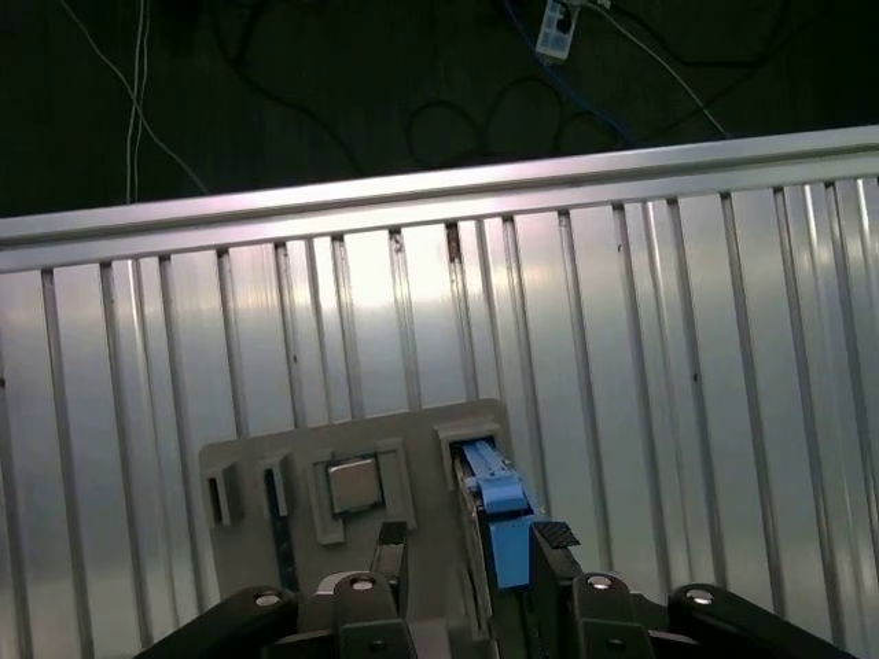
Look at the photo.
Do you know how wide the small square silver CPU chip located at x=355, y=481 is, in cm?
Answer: 3.2
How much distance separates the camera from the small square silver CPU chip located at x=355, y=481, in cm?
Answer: 35.7
